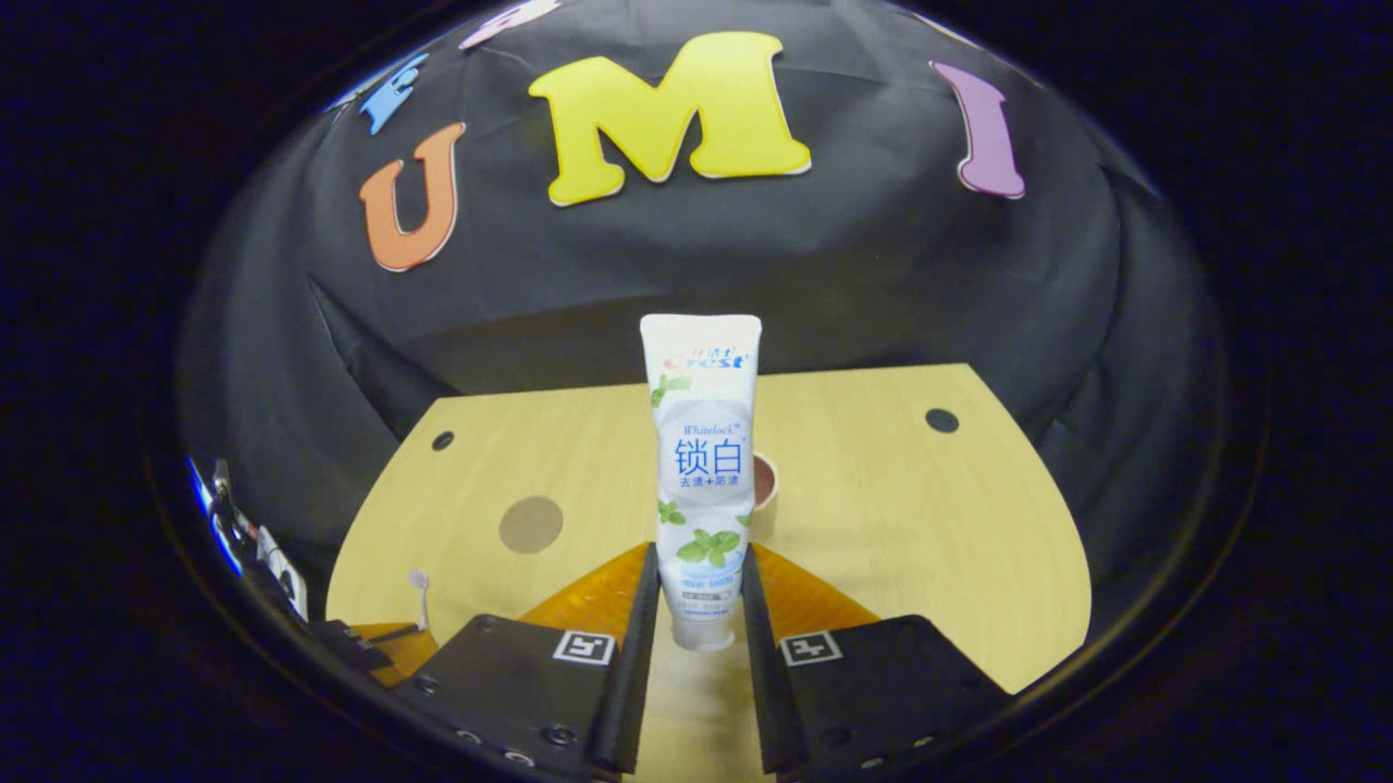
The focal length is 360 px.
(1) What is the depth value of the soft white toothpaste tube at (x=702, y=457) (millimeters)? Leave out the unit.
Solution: 117
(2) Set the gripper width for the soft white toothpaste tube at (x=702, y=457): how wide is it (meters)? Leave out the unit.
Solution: 0.03
